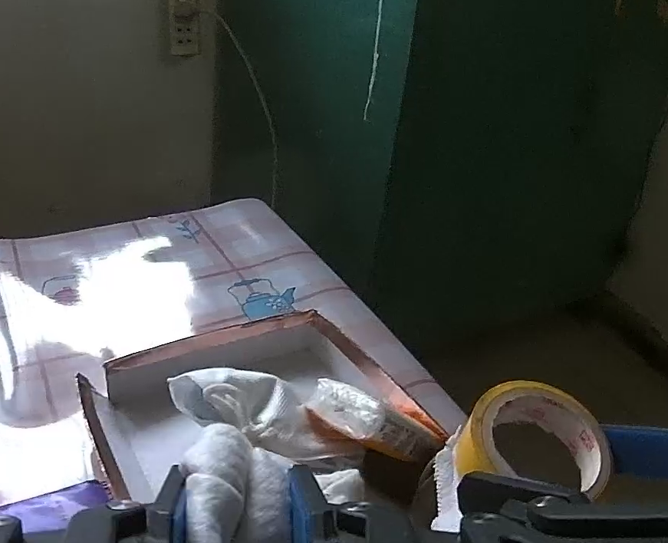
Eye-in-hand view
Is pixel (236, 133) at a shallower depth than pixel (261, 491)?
no
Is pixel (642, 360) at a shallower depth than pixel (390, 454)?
no
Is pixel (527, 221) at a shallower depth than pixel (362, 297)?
no
